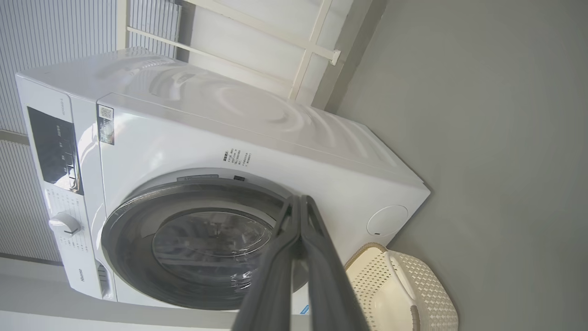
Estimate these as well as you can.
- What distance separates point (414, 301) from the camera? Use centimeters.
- 34 centimetres
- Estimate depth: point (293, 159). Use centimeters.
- 40 centimetres
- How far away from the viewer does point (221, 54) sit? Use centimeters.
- 103 centimetres
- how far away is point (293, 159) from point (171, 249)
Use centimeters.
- 35 centimetres
